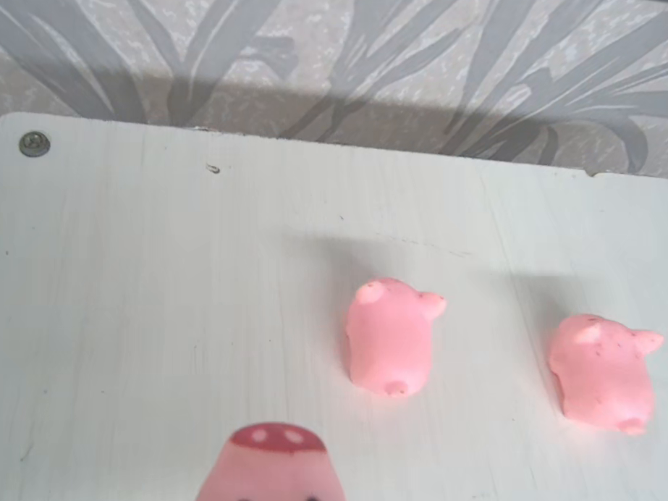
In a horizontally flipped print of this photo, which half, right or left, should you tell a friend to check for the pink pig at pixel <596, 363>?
left
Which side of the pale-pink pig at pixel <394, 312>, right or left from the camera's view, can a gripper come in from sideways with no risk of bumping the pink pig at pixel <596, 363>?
left
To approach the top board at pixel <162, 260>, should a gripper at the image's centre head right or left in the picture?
left
